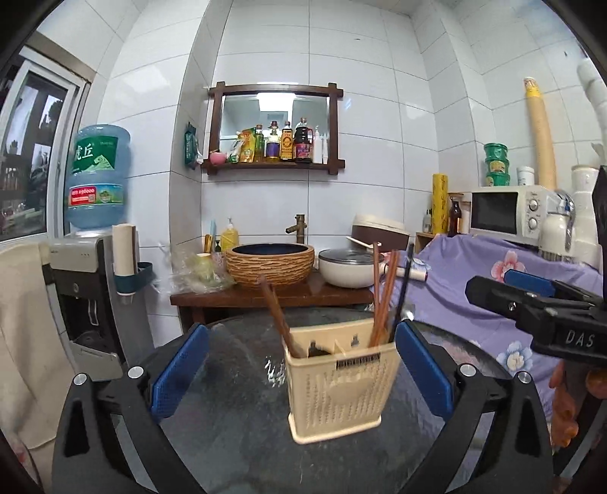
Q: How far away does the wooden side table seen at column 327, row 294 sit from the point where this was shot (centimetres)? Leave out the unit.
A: 86.6
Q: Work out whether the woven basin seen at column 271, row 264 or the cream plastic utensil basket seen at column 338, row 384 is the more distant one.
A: woven basin
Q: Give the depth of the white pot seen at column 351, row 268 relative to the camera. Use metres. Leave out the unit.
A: 0.869
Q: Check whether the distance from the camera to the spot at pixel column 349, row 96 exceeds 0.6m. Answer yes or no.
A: yes
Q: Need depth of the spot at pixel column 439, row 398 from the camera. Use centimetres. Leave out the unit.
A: 6.2
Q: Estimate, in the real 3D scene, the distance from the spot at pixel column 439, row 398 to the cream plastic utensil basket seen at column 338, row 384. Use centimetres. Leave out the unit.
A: 19.4
